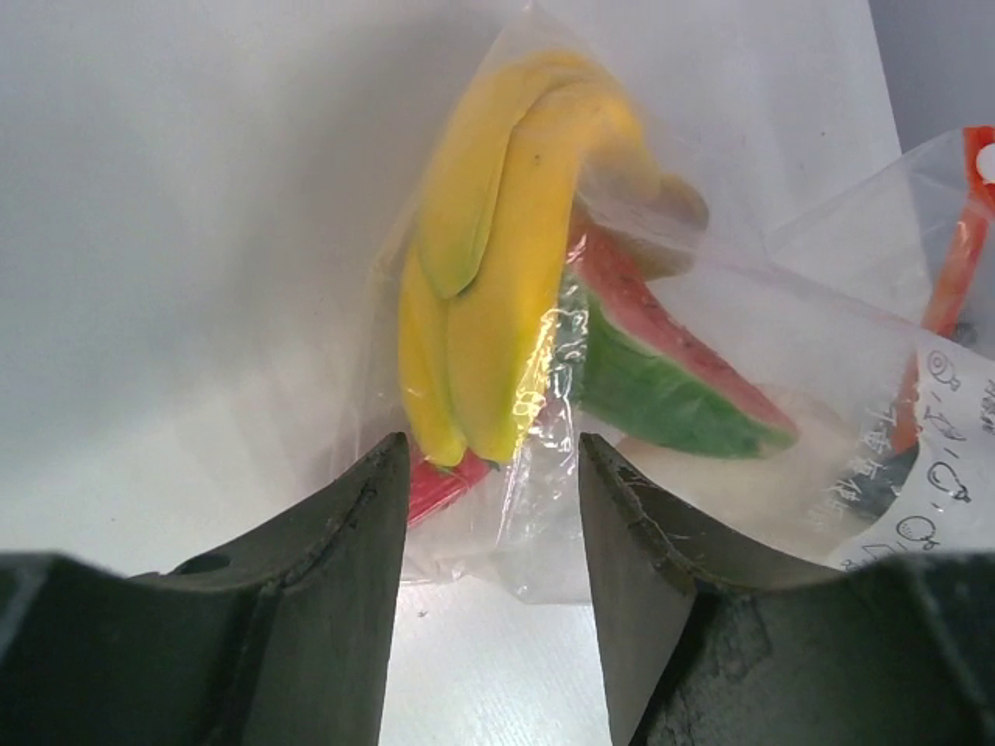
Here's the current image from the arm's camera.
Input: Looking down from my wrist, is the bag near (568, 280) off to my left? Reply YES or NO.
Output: NO.
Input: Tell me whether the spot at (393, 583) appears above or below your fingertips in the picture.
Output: Below.
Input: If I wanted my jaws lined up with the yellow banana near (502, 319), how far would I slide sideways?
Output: 0.003 m to the right.
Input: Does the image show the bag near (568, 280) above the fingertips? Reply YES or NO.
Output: YES.
